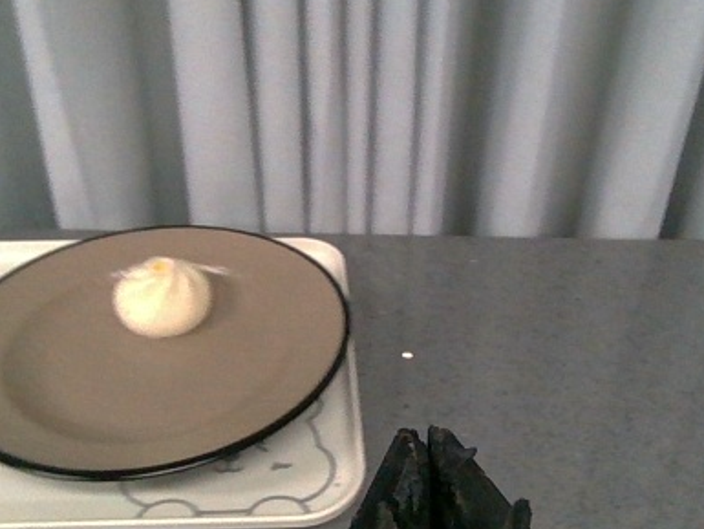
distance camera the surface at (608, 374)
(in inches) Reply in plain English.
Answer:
As far as I can tell, the surface at (608, 374) is 18.2 inches from the camera.
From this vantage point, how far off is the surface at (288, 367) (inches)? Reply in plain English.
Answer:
The camera is separated from the surface at (288, 367) by 16.0 inches.
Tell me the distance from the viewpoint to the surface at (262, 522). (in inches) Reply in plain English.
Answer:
As far as I can tell, the surface at (262, 522) is 13.6 inches from the camera.
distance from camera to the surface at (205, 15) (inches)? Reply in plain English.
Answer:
Looking through the camera, the surface at (205, 15) is about 19.9 inches away.
